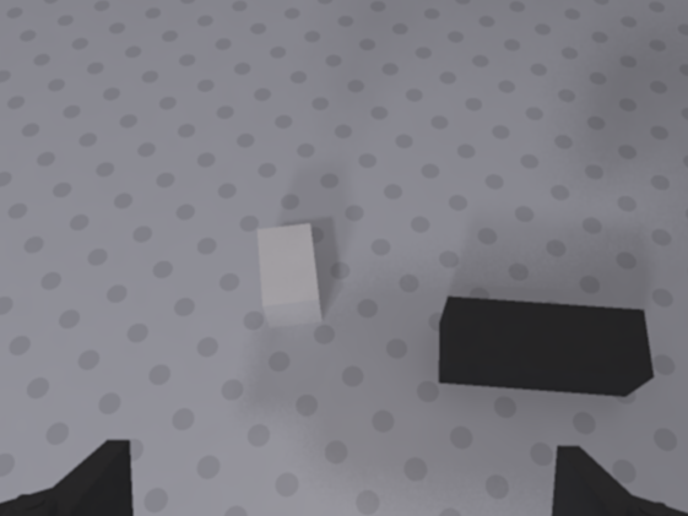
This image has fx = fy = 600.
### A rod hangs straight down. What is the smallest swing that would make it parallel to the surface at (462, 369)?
1°.

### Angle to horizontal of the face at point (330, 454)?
0°.

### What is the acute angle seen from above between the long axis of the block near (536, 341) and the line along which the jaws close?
4°.

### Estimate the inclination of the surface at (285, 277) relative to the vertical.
90°.

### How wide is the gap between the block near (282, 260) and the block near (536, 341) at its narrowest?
4.5 cm.

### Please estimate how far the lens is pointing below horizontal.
61°.

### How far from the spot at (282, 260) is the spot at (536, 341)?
9.5 cm.

